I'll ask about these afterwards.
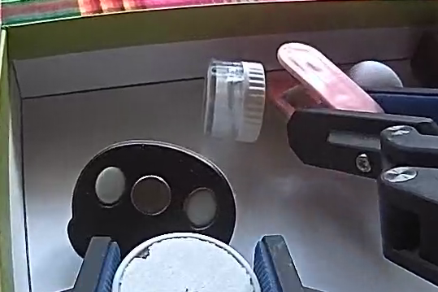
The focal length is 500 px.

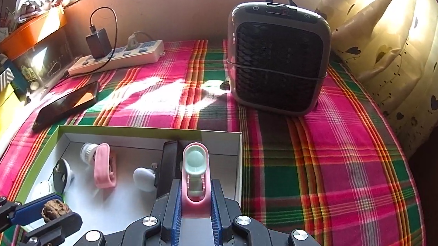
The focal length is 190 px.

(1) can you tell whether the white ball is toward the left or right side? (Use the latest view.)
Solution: Left.
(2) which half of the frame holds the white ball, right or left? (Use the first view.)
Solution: Right.
